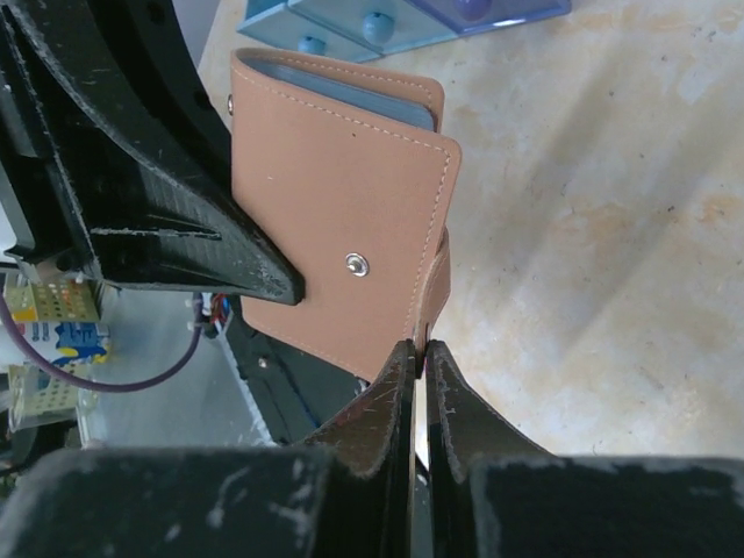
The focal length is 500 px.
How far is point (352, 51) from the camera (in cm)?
35.5
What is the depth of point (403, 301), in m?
0.170
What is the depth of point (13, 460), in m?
2.381
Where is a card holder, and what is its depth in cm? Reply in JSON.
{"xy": [343, 174], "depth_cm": 15.4}
